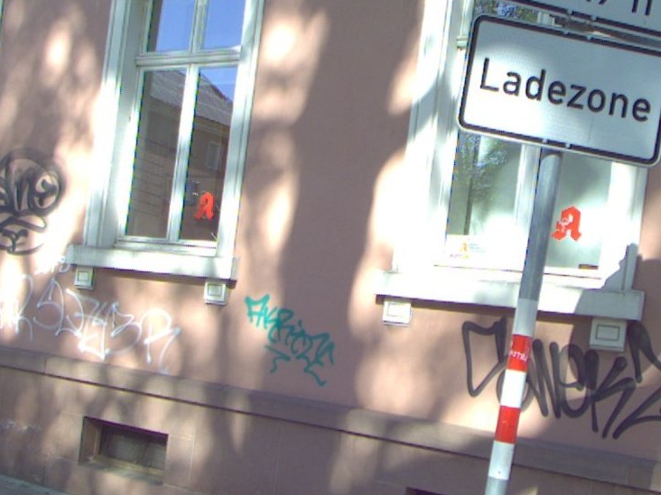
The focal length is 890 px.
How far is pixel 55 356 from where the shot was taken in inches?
250

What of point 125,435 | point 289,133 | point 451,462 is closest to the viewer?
point 451,462

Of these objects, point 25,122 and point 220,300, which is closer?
point 220,300

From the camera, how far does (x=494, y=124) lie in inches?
95.3

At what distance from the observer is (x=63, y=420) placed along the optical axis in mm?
6151

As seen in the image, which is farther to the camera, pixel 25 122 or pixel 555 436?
pixel 25 122

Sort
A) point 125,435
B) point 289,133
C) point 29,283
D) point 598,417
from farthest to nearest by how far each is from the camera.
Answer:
1. point 29,283
2. point 125,435
3. point 289,133
4. point 598,417

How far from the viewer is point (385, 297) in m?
4.99

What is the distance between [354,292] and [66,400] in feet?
7.75

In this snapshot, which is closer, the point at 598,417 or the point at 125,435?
the point at 598,417

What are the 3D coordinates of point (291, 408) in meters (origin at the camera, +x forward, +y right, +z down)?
(5.14, -0.23, 0.91)

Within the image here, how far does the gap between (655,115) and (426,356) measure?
2.56 metres

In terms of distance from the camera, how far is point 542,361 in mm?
4486

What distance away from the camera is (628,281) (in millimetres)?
4390

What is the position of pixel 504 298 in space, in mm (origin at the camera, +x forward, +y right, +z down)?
(4602, 907, 257)

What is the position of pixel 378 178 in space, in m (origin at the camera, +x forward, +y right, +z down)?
(5.17, 0.28, -0.37)

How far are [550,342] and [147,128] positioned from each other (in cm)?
352

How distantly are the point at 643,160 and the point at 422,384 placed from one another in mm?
2570

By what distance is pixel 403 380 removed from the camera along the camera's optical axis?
4.90 meters

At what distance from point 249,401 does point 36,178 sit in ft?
8.42

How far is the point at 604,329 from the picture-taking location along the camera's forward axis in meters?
4.37

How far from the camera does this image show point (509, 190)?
538 cm

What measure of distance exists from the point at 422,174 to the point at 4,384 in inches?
139
